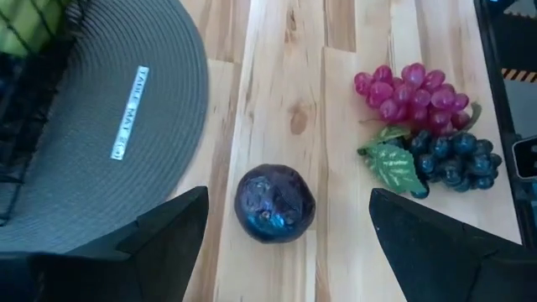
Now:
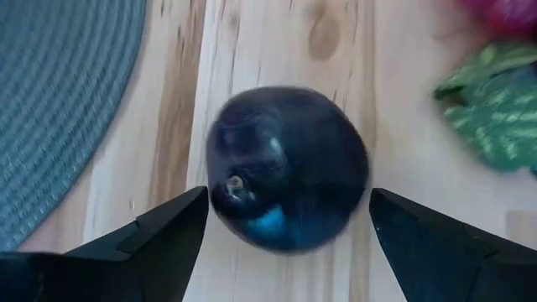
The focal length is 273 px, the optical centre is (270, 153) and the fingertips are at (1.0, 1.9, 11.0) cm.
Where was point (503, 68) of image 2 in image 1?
[387, 139]
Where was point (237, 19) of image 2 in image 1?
[253, 114]
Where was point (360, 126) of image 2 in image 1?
[319, 170]
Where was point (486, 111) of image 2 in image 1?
[380, 160]
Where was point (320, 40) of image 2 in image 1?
[296, 123]
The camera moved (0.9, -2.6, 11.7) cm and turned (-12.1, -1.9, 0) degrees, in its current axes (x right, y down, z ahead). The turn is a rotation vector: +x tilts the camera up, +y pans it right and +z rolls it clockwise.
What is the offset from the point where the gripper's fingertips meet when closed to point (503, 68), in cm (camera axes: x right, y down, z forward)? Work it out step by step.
In image 1: (387, 139)
Lens distortion: small
Corrected for the turn = (387, 139) rotated by (12.1, 1.9, 0) degrees = (402, 79)
Shift in x = 402 - 503 = -101 px
Pixels from centre = 402 - 270 = 132 px
Depth = (focal length × move right - pixels from centre × move ahead) / shift = (273 × 0.9 - 132 × 11.7) / (-101) = (245.7 - 1544.4) / (-101) = -1298.7 / (-101) = 12.9 cm
Right of the camera ≈ 11.2 cm
Down from the camera ≈ -4.1 cm
From the fingertips = (right, down, depth) - fingertips = (11.2, -4.1, 12.9) - (1.0, 1.9, 11.0) = (10.2, -6.0, 1.9) cm
Between the fingers? no
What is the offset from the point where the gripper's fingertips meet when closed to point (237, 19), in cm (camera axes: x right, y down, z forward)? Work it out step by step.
In image 1: (253, 114)
Lens distortion: small
Corrected for the turn = (253, 114) rotated by (12.1, 1.9, 0) degrees = (261, 53)
Shift in y = 53 - 19 = 34 px
Pixels from centre = 53 - 153 = -100 px
Depth = (focal length × move down - pixels from centre × move ahead) / shift = (273 × (-2.6) - (-100) × 11.7) / 34 = (-709.8 - (-1170)) / 34 = 460.2 / 34 = 13.5 cm
Right of the camera = (x - centre x) × depth / focal length = (237 - 270) × 13.5 / 273 = -1.6 cm
Down from the camera = (y - centre y) × depth / focal length = (19 - 153) × 13.5 / 273 = -6.6 cm
From the fingertips = (right, down, depth) - fingertips = (-1.6, -6.6, 13.5) - (1.0, 1.9, 11.0) = (-2.6, -8.5, 2.5) cm
Between the fingers? no
